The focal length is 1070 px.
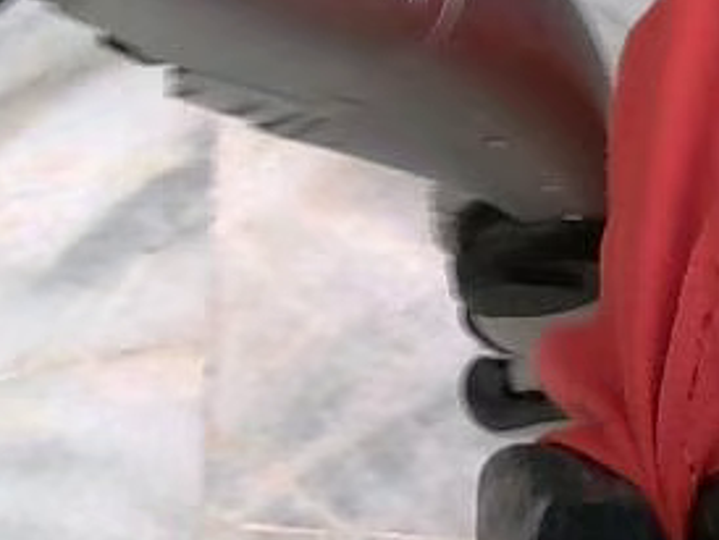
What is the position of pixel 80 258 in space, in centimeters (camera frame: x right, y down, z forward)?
(-25.4, -0.8, 104.6)

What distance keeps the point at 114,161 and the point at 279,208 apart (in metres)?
0.19

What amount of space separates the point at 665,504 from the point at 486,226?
1.272 ft

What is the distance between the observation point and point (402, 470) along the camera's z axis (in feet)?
2.73

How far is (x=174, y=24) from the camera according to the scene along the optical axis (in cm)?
28.0

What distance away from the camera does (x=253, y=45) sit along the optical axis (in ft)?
0.95

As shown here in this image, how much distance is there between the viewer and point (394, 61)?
30.7 centimetres

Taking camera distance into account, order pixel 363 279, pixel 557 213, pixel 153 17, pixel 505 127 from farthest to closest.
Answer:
pixel 363 279
pixel 557 213
pixel 505 127
pixel 153 17

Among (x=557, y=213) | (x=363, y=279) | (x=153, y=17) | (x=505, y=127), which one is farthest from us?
(x=363, y=279)

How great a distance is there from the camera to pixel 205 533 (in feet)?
2.88

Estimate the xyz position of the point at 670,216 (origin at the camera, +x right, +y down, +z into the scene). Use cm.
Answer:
(2.6, -0.5, 8.7)

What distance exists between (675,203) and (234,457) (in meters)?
0.83

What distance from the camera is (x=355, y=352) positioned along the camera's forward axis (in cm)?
89.1

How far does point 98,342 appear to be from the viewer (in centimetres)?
99.8

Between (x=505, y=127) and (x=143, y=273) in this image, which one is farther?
(x=143, y=273)

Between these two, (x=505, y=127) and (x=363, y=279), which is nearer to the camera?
(x=505, y=127)

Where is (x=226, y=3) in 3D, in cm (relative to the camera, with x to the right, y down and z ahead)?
(-3.1, -6.4, 27.4)

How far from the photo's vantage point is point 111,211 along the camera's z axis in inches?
41.53

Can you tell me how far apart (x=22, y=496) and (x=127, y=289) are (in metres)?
0.20

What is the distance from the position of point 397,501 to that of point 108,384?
299mm

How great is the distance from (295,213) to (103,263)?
0.631 feet

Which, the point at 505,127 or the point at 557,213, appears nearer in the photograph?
the point at 505,127

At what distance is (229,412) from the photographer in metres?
0.92
